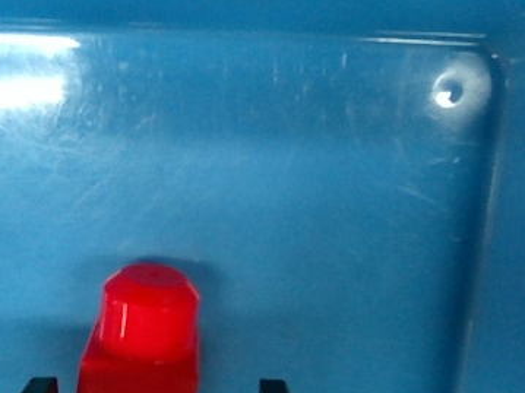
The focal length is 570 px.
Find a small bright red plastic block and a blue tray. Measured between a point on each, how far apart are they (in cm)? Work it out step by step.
Small bright red plastic block: pixel (139, 365), depth ≈ 14.8 cm
Blue tray: pixel (373, 124), depth ≈ 16.2 cm
Difference across the image ≈ 9.3 cm
Depth difference = 16.2 − 14.8 = 1.4 cm
Straight-line distance = √(difference across the image² + depth difference²) = √(9.3² + 1.4²) = 9.4 cm
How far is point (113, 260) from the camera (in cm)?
17.1
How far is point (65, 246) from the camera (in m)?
0.170
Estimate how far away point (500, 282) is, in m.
0.166
